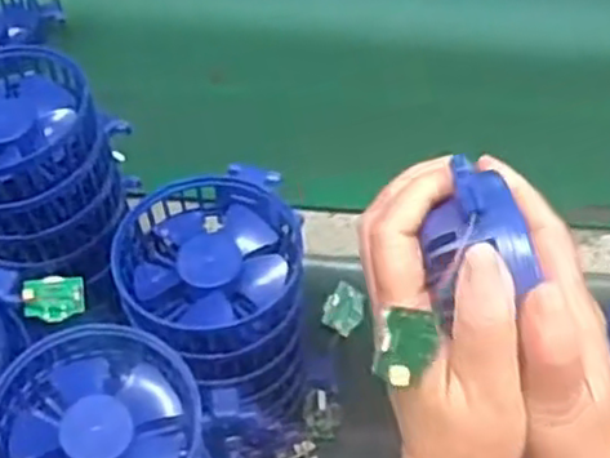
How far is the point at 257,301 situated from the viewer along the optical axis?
40.6 cm

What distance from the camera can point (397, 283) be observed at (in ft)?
1.16

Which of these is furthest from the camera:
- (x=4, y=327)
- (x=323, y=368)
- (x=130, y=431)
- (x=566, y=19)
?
(x=566, y=19)

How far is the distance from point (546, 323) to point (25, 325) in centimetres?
26.3

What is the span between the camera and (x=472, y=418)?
0.34m

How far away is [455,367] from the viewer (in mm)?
340

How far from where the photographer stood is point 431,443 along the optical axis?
352mm

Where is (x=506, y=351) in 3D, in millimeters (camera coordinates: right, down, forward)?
(77, 47, 333)

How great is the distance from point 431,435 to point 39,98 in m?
0.26

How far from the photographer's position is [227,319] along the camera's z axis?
396 mm

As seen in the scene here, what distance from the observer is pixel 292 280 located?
417 millimetres

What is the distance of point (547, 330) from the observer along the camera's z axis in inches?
13.19

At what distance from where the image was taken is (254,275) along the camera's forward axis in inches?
16.27

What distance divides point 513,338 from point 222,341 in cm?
13.3

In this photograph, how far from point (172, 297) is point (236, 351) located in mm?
40

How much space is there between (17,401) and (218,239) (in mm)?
119

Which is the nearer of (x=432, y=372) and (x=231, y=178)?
(x=432, y=372)

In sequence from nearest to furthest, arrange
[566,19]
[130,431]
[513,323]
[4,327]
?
1. [513,323]
2. [130,431]
3. [4,327]
4. [566,19]

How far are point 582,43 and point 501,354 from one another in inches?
27.34

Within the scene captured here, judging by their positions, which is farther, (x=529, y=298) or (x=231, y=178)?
(x=231, y=178)

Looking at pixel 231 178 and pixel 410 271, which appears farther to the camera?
pixel 231 178

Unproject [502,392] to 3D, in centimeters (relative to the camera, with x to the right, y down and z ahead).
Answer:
(7.6, 6.3, 33.7)

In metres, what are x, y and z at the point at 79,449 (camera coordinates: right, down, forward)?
(-0.095, 0.093, 0.359)
